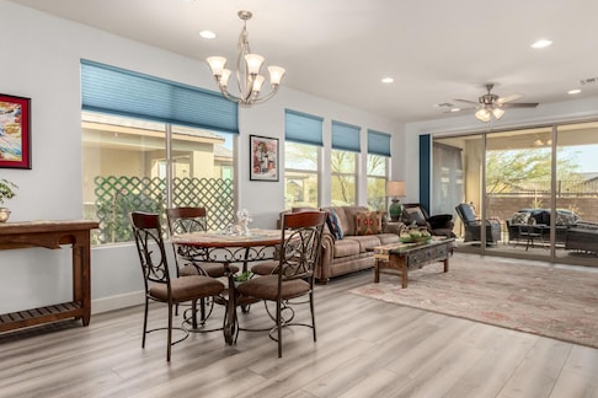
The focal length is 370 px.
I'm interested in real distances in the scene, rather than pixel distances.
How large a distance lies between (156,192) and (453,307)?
3261mm

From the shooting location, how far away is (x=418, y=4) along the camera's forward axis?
2.96 m

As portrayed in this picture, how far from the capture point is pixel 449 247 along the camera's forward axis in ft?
16.6

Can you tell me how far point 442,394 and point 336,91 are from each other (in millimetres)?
4514

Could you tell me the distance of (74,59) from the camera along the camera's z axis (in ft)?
11.6

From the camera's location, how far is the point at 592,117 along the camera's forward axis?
5541 millimetres

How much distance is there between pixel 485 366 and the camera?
7.38 feet

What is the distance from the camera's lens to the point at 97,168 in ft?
12.5

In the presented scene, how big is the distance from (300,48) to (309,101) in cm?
185

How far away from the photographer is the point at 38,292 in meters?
3.34

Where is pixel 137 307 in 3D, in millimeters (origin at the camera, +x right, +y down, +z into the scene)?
(-1572, 1071, 3776)

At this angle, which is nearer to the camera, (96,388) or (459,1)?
(96,388)

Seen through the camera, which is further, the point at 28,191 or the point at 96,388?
the point at 28,191

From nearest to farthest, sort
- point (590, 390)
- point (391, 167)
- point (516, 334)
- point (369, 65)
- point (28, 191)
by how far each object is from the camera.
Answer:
point (590, 390)
point (516, 334)
point (28, 191)
point (369, 65)
point (391, 167)

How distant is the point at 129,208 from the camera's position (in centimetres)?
396

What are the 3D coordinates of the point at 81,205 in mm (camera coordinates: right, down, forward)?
(-1976, 65, 3593)

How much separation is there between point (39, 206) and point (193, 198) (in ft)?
4.73

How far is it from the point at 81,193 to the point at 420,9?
11.1 ft

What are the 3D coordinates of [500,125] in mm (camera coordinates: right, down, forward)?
(3611, -1310, 6437)

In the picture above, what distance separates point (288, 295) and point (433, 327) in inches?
51.2

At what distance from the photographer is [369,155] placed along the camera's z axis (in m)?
7.00

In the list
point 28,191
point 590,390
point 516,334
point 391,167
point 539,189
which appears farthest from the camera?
point 391,167

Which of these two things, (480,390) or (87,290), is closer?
(480,390)
